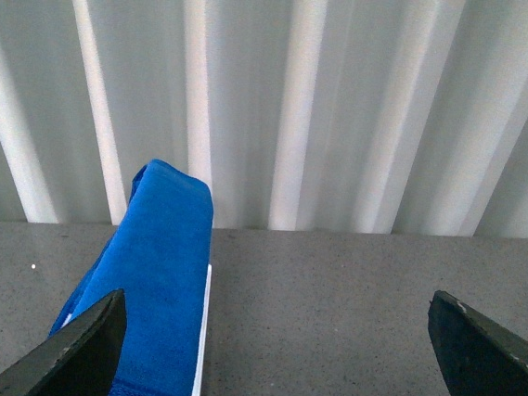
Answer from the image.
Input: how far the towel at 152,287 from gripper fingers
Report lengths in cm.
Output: Something like 24.1 cm.
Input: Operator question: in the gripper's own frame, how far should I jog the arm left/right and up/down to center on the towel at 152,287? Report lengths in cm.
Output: Move 8.5 cm left and 13.9 cm down.
